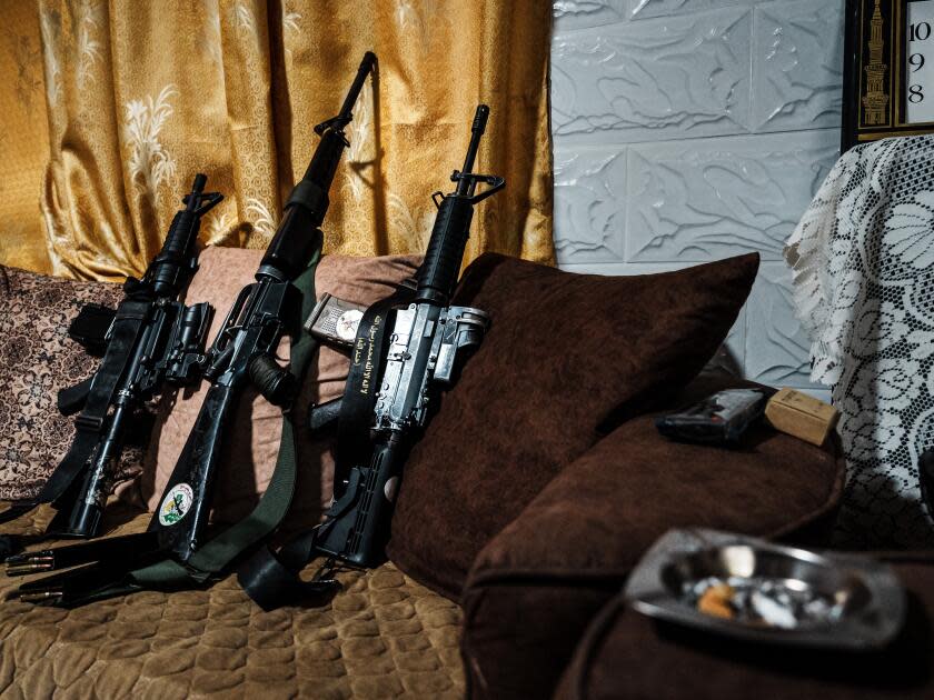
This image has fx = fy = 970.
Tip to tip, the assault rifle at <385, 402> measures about 0.8 m.
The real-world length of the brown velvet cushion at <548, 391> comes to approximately 0.6 m.
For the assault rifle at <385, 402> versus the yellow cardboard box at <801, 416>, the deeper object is the assault rifle.
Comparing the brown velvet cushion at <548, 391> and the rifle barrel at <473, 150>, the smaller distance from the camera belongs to the brown velvet cushion.
